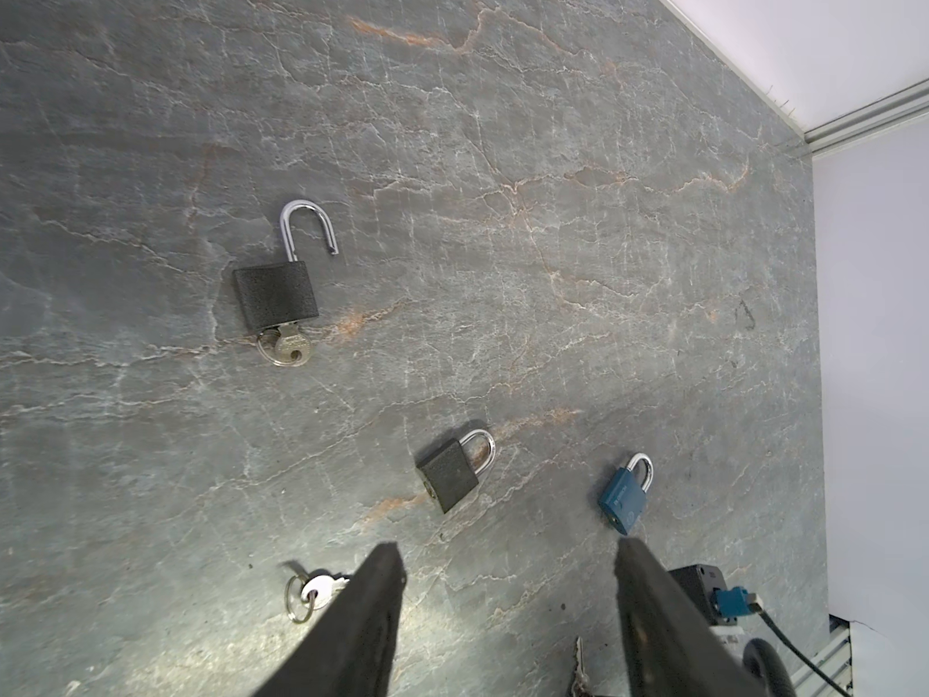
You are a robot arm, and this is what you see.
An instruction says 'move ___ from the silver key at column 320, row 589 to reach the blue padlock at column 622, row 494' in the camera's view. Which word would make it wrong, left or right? left
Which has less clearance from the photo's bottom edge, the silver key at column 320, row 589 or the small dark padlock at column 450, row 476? the silver key
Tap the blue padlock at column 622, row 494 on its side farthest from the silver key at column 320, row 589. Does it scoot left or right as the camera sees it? left
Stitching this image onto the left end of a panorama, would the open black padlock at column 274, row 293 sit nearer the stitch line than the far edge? no
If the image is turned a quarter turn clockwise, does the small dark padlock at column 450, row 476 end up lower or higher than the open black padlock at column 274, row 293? lower
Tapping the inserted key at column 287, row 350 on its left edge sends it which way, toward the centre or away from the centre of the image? toward the centre
